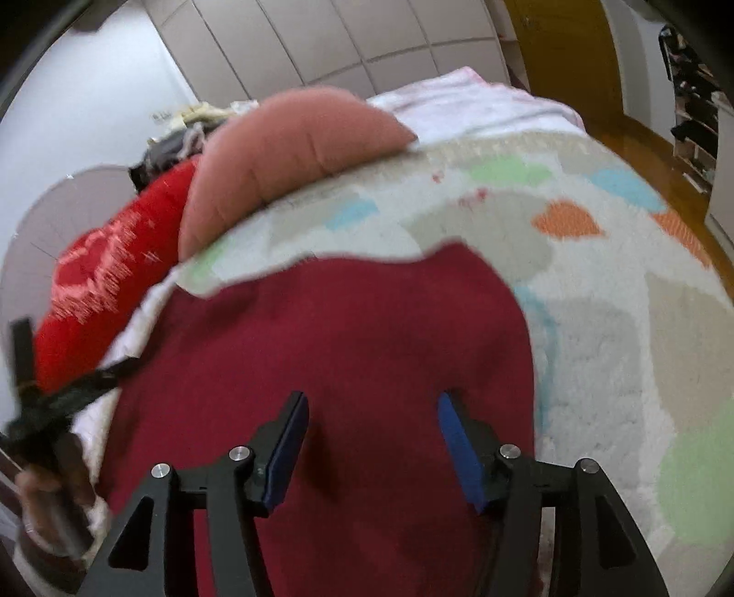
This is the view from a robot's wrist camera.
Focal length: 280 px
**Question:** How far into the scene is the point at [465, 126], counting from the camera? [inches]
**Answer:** 15.0 inches

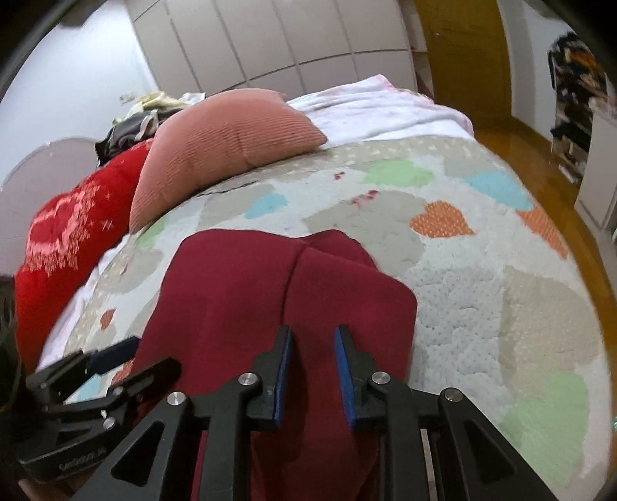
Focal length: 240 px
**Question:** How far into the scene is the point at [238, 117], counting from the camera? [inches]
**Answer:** 13.2 inches

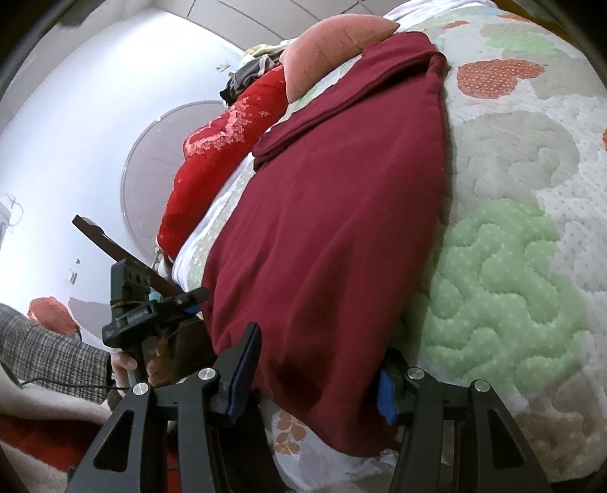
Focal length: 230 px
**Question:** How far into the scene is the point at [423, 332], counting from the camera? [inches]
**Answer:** 3.4 inches

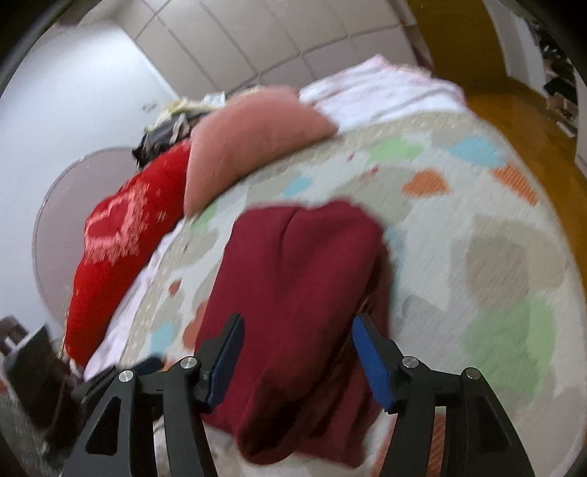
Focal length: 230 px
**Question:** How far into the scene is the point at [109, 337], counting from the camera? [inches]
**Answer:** 17.8 inches

